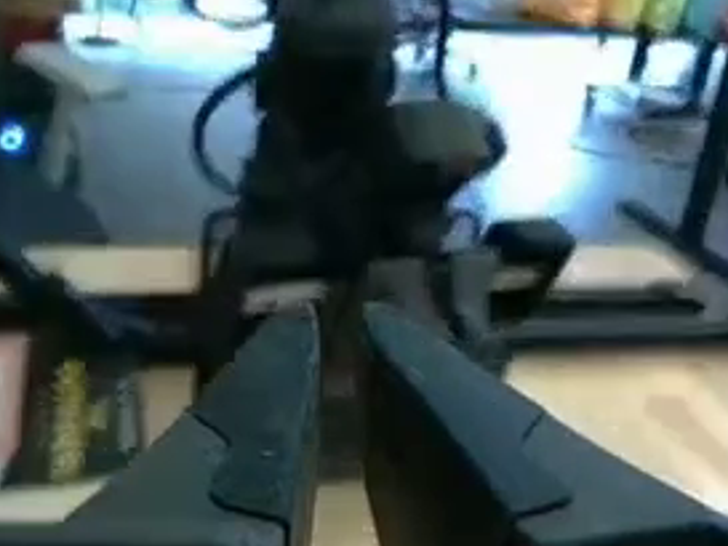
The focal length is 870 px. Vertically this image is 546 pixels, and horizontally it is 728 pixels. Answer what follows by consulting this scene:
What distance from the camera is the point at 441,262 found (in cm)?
40.5

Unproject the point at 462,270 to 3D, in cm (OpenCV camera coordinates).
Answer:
(4.4, -0.2, 40.4)

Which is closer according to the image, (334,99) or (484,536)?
(484,536)

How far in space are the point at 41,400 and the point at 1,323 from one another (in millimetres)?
91

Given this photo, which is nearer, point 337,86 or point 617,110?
point 337,86

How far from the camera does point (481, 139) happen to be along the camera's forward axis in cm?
39.5

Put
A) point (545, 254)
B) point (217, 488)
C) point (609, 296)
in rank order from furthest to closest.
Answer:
point (609, 296) > point (545, 254) > point (217, 488)

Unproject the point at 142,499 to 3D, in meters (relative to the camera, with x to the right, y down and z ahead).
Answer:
(-0.016, 0.016, 0.061)

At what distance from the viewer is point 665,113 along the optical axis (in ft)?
13.301

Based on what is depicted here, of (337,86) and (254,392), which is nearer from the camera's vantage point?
(254,392)

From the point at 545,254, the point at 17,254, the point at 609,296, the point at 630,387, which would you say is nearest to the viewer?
the point at 545,254

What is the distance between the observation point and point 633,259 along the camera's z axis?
83.2 centimetres

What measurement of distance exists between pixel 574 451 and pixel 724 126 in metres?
3.014

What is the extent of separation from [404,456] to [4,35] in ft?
5.899

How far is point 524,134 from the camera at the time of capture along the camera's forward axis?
3.807m

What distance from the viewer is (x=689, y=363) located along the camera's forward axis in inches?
26.59

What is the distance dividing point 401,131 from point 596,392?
31.3 centimetres

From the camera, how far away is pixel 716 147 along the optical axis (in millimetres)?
2866

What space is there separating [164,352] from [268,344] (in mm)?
490

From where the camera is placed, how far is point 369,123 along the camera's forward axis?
413mm

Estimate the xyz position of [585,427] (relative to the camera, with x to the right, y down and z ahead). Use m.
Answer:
(0.139, 0.097, 0.580)

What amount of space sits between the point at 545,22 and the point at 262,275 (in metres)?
2.000

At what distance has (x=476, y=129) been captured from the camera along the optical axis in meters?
0.393
